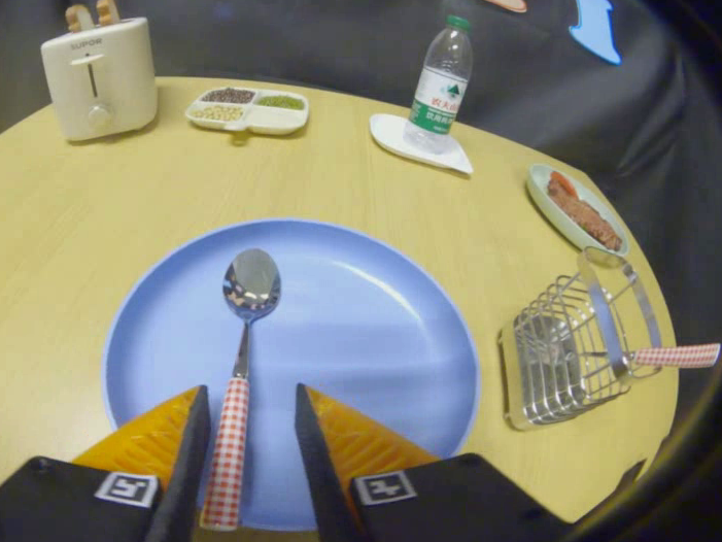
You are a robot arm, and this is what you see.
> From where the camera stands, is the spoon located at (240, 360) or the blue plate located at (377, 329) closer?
Closer: the spoon
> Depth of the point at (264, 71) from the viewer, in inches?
I'd say 22.1in.
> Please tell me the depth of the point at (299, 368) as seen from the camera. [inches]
Somewhere near 7.1in.
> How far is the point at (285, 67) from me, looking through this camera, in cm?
Somewhere near 55.8cm.
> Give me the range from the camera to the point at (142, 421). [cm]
Somewhere near 9.3cm.
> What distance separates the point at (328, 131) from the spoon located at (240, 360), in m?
Looks like 0.357m.
